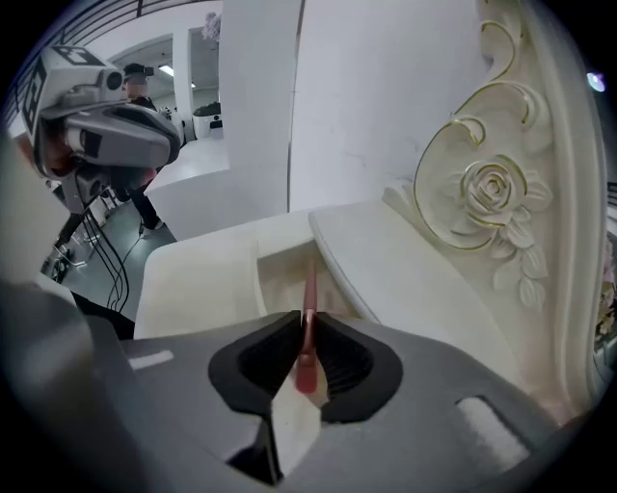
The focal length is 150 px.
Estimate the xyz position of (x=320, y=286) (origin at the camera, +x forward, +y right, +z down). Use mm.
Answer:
(193, 16, 59)

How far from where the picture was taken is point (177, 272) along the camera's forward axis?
0.637 feet

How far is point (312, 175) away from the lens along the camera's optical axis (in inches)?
17.48

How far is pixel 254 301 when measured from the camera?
184 mm

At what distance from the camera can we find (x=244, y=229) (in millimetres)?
271

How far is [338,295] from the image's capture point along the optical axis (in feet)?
0.61

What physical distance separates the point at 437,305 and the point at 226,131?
671mm

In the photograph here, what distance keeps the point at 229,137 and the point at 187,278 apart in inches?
19.50

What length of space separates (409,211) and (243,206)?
64.6 cm

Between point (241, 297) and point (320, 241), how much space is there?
5.39 inches

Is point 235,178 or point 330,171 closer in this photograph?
point 330,171

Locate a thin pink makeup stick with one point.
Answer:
[309, 309]

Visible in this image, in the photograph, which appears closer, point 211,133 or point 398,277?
point 398,277

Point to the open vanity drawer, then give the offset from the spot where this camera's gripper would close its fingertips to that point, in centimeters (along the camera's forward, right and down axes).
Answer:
(281,280), offset (7.3, -2.8, -0.6)

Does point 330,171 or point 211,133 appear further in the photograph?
point 211,133

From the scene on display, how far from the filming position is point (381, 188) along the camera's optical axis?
23.8 cm

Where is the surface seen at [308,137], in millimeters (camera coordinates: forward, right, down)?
(397, 0, -332)

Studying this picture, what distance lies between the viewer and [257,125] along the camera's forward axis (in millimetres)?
423

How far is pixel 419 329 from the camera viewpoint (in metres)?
0.09
